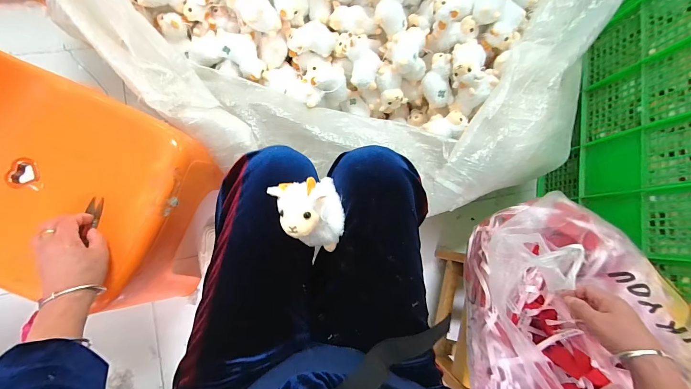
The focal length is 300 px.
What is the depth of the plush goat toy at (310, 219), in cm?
35.5
